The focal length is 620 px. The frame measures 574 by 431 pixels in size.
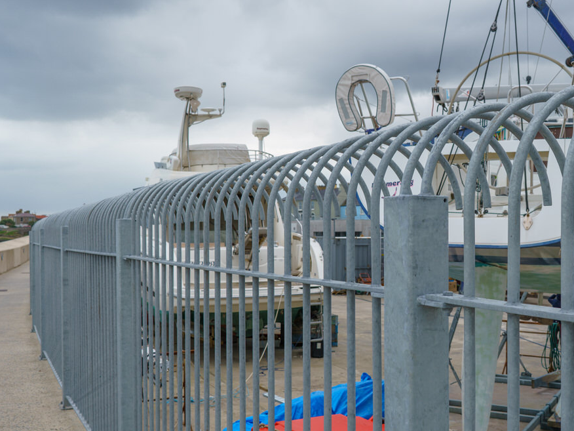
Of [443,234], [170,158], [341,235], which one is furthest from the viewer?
[341,235]

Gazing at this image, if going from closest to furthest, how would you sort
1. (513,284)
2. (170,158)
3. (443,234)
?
1. (513,284)
2. (443,234)
3. (170,158)

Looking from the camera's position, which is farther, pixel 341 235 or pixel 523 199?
pixel 341 235

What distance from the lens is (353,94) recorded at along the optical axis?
6501 millimetres

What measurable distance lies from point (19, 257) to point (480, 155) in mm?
39750

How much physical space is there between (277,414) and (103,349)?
1.61 meters

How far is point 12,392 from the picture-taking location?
843cm

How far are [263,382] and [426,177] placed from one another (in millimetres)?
7764

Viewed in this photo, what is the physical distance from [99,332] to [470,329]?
15.2 feet

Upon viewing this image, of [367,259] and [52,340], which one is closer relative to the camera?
[52,340]

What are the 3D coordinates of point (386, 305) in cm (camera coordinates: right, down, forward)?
(30, 27, 183)

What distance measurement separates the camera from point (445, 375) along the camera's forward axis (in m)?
1.78

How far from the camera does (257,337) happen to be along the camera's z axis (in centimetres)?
279

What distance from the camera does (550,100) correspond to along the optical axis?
165 centimetres

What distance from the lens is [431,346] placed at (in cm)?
176

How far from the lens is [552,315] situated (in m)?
1.37

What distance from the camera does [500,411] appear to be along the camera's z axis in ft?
25.5

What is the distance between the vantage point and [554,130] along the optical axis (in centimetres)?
735

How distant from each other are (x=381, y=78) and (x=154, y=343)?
3886 millimetres

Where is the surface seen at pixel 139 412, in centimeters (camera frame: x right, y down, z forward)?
(-108, 146, 469)

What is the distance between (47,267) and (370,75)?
6.32 metres

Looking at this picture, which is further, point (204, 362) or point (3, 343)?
point (3, 343)

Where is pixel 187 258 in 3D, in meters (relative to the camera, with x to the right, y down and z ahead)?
(-0.57, 0.25, 3.70)
